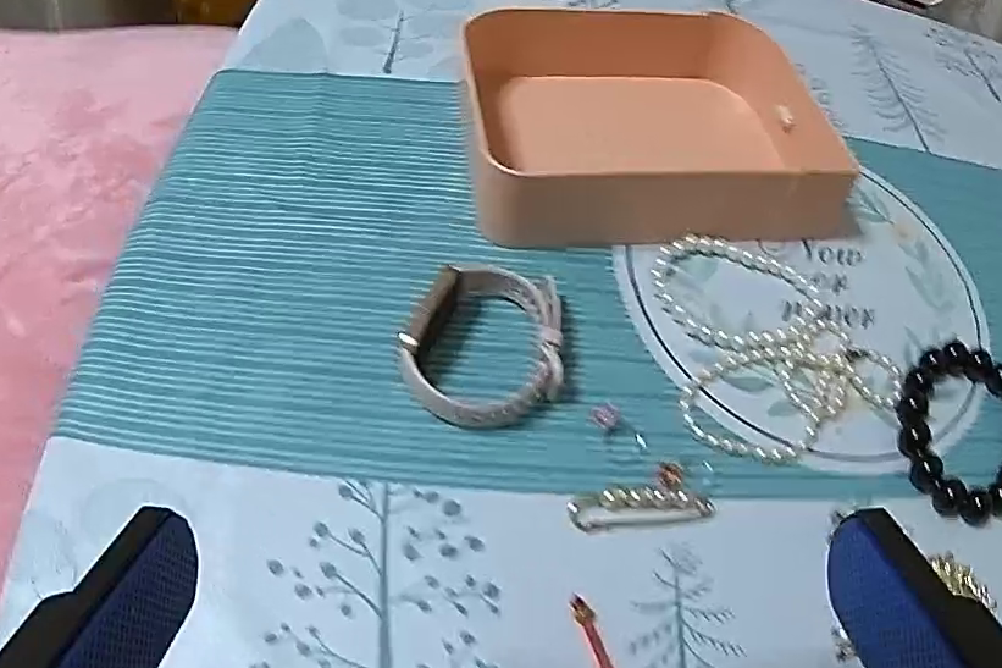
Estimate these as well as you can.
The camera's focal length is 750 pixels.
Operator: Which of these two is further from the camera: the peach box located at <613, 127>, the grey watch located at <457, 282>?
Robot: the peach box
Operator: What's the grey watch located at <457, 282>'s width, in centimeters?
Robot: ~6.0 centimeters
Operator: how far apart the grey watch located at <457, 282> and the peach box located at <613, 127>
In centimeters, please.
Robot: ~14.6 centimeters
